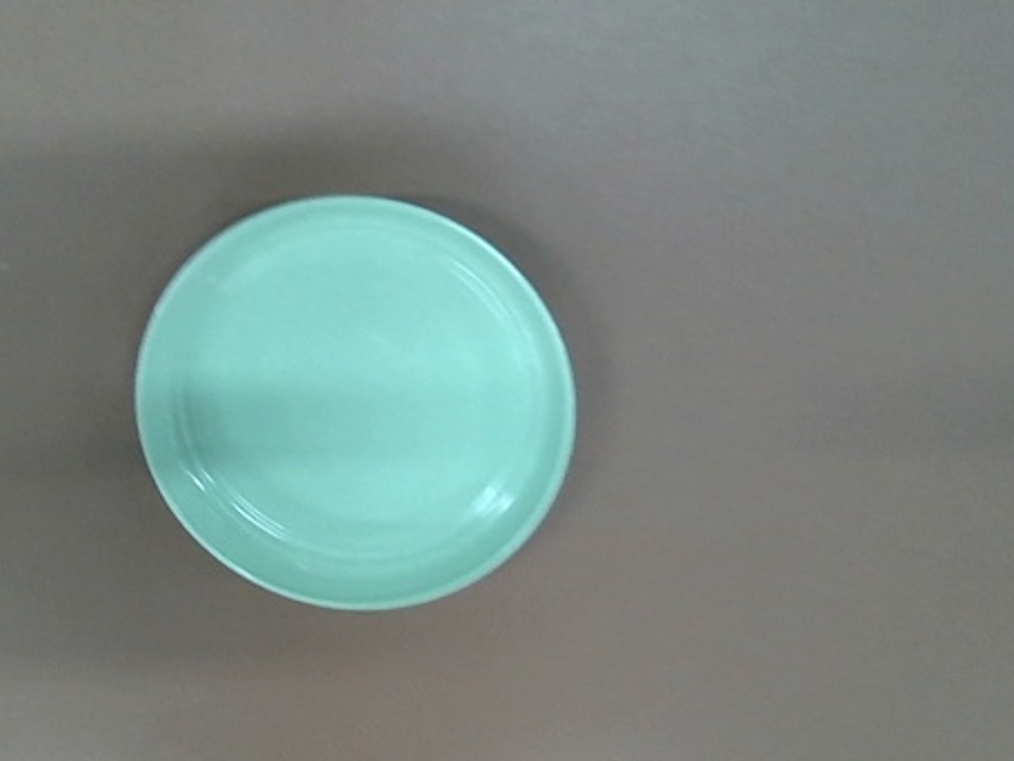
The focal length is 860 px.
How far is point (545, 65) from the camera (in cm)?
35.5
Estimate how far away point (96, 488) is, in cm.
43.7
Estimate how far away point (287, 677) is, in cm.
48.1
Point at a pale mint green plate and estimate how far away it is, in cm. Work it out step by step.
Position in the image: (356, 401)
Edges: (136, 402), (572, 402)
Size in the image = 572 - 136 = 436 px
Physical size ~ 19.7 cm
Distance from the camera = focal length * physical size / size in the image = 860 * 19.7 / 436 = 38.9 cm
